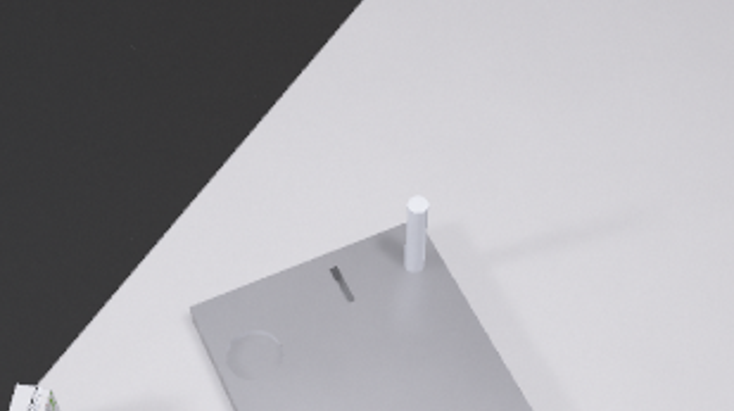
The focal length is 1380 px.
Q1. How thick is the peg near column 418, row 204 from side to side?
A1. around 1.2 cm

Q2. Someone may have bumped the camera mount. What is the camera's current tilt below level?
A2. around 55 degrees

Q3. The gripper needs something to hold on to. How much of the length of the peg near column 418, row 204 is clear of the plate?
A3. around 6.4 cm

